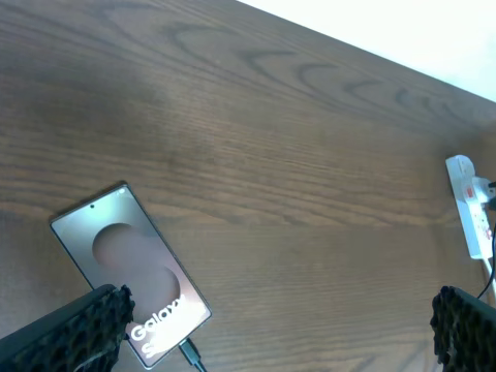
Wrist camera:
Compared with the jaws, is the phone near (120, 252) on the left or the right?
Left.
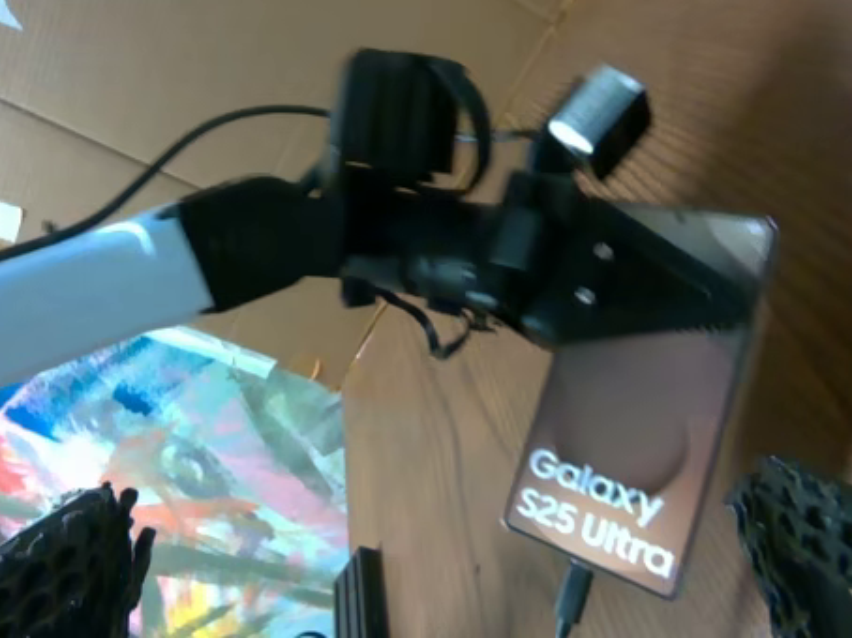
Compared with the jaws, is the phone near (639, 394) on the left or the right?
Right.
